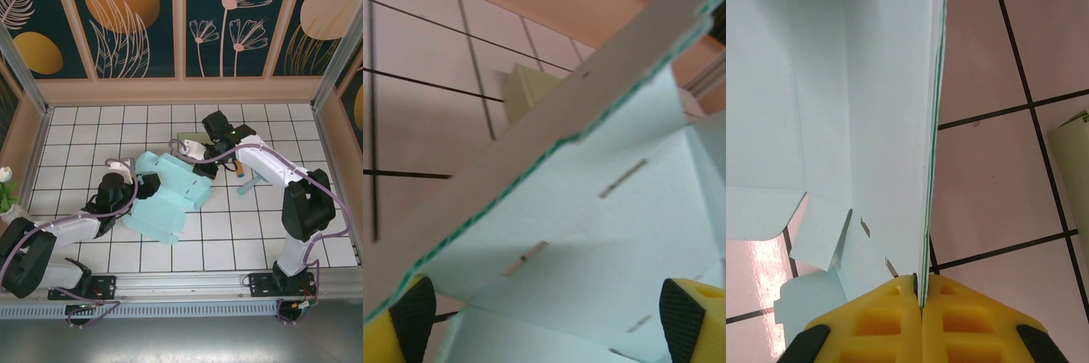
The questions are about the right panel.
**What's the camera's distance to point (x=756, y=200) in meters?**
Approximately 0.218 meters.

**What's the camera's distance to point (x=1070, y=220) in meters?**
Approximately 0.216 meters.

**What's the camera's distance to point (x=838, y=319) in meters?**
Approximately 0.066 meters.

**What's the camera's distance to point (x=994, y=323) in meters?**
Approximately 0.063 meters.

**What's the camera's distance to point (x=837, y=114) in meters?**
Approximately 0.188 meters.

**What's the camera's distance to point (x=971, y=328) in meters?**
Approximately 0.071 meters.

